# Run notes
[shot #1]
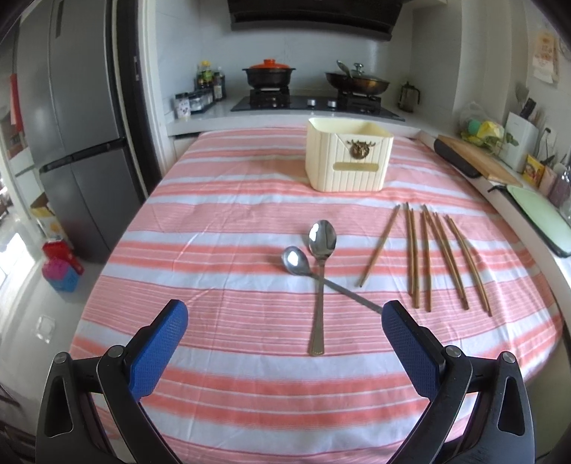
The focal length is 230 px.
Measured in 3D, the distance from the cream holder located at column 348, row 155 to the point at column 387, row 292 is 258 millimeters.
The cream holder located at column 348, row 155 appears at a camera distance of 404 millimeters.
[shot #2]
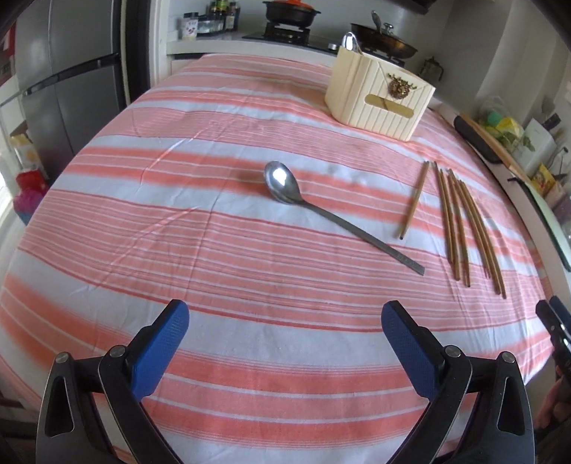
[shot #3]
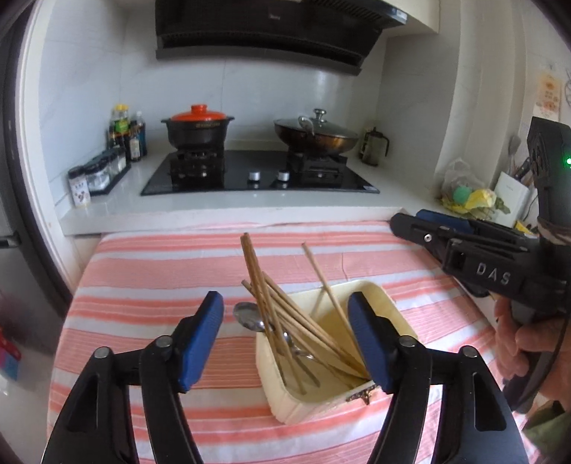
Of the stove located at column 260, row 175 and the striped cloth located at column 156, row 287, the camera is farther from the stove.
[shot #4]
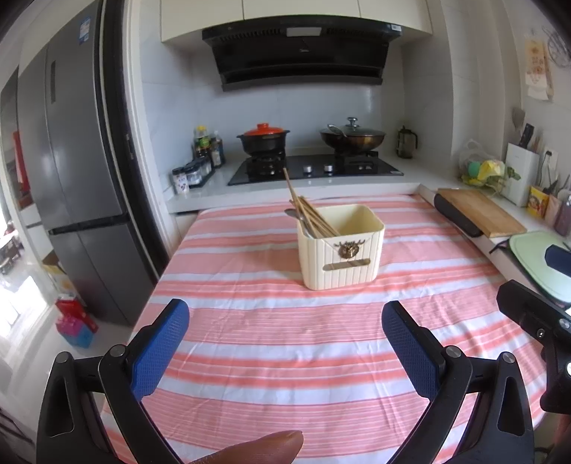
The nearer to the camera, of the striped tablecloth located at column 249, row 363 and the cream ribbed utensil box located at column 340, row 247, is the striped tablecloth.
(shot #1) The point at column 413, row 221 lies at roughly 382 millimeters from the camera.
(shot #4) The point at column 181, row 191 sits 876 millimeters from the camera.
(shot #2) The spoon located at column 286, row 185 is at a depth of 199 millimeters.
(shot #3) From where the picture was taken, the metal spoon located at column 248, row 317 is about 213 millimeters away.
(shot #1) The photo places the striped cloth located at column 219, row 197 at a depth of 434 millimeters.
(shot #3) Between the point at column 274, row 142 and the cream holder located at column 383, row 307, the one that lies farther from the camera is the point at column 274, row 142.
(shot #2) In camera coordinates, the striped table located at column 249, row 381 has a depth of 113 millimeters.
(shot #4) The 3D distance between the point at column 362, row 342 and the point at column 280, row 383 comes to 151 millimeters.
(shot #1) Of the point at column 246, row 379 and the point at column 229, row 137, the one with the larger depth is the point at column 229, row 137.
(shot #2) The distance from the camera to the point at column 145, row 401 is 88 millimeters.
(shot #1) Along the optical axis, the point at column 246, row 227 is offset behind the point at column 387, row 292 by 96 millimeters.
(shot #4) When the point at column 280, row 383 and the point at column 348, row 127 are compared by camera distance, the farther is the point at column 348, row 127.
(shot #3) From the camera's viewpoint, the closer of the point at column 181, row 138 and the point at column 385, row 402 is the point at column 385, row 402.
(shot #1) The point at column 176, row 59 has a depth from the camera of 714 millimeters.
